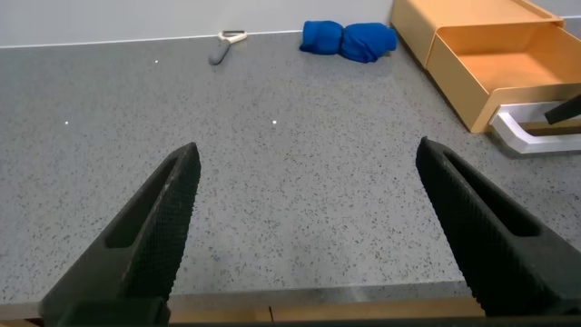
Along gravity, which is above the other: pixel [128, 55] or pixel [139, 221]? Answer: Pixel [139, 221]
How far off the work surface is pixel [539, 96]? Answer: Around 0.052 m
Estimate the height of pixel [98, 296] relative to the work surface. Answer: Around 0.196 m
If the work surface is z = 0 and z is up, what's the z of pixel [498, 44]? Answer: Around 0.035 m
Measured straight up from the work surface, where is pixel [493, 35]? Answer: Around 0.052 m
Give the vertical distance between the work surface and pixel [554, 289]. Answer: Around 0.195 m
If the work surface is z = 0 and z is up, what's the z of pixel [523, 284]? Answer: Around 0.189 m
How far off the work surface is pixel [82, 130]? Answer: Around 0.000 m
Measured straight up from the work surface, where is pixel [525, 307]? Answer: Around 0.186 m
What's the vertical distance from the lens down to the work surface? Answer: Around 0.258 m
